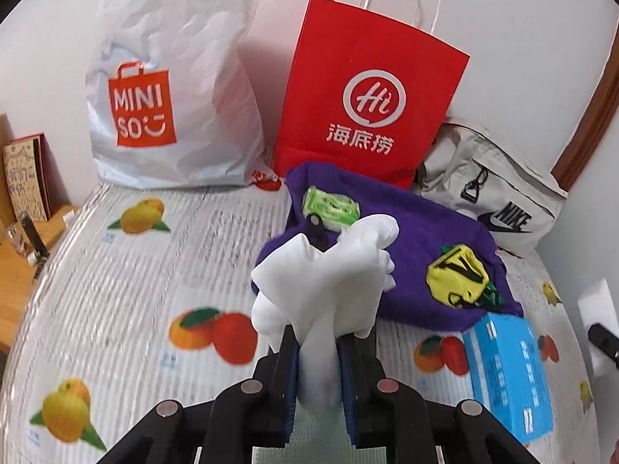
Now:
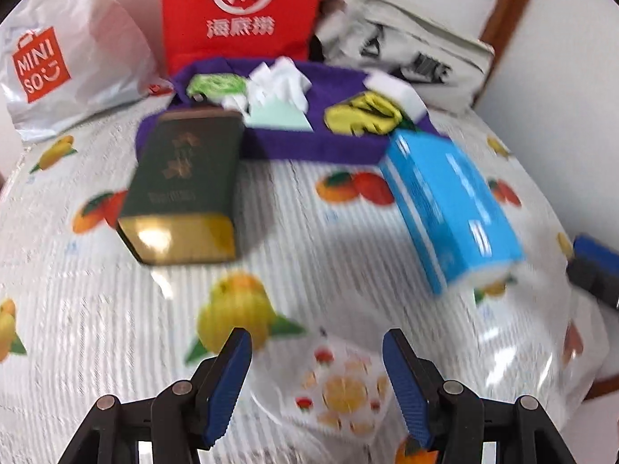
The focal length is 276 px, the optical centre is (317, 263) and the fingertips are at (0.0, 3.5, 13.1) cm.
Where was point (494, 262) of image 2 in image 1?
[531, 437]
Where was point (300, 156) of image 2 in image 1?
[405, 319]
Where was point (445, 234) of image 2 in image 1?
[505, 415]
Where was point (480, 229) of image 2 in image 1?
[529, 412]
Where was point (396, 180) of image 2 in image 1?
[475, 352]
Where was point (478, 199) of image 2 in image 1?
[534, 383]
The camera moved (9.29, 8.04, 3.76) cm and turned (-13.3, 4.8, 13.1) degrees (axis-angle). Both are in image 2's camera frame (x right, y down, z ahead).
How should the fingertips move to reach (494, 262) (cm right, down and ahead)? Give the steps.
Match in image 1: (531, 437)
Lens distortion: too large to triangulate
Depth ≈ 18.3 cm
Right of the camera ≈ 13.8 cm
Down from the camera ≈ -0.1 cm
From the fingertips = (right, down, depth) - fingertips = (13.8, -0.1, 18.3) - (0.0, 3.5, 13.1) = (13.8, -3.6, 5.2) cm
Would the fingertips close on that exact spot? no
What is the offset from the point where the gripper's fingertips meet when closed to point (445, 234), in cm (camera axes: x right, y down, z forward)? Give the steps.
Match in image 1: (505, 415)
Lens distortion: too large to triangulate
Depth ≈ 19.9 cm
Right of the camera ≈ 10.0 cm
Down from the camera ≈ -2.3 cm
From the fingertips = (right, down, depth) - fingertips = (10.0, -2.3, 19.9) - (0.0, 3.5, 13.1) = (10.0, -5.8, 6.8) cm
Would the fingertips close on that exact spot? no
